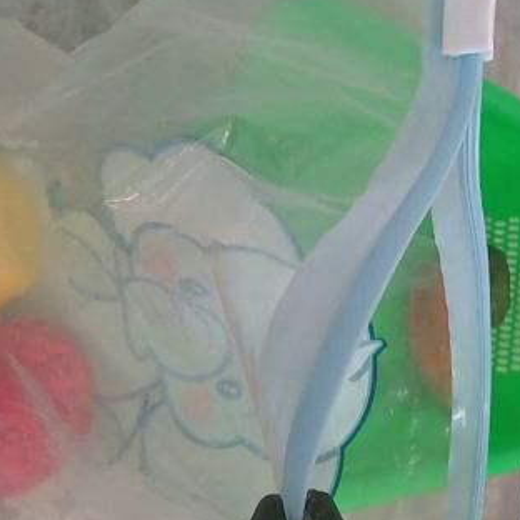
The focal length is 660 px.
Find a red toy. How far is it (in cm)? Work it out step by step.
Position in the image: (5, 395)
Edges: (2, 322), (2, 495)
Size in pixels = 495 - 322 = 173 px
True size: about 8.2 cm
Depth = focal length * true size / size in pixels = 660 * 8.2 / 173 = 31.3 cm
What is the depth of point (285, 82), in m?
0.381
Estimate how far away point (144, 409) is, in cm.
35.4
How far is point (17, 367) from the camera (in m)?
0.303
